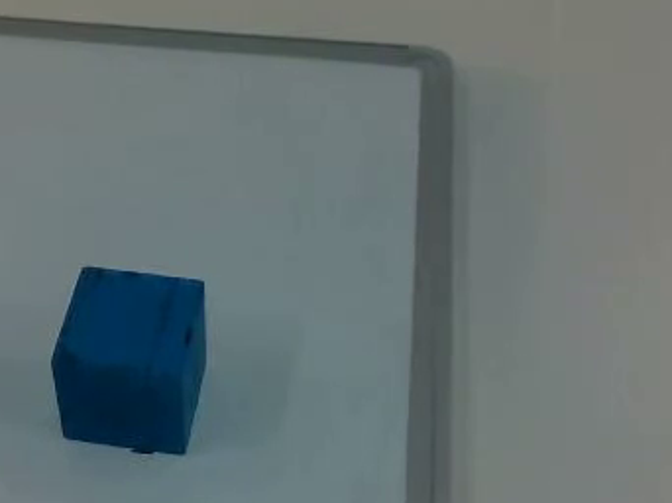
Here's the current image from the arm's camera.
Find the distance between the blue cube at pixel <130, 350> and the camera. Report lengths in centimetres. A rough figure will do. 43 centimetres.
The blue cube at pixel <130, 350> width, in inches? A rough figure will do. 2 inches.
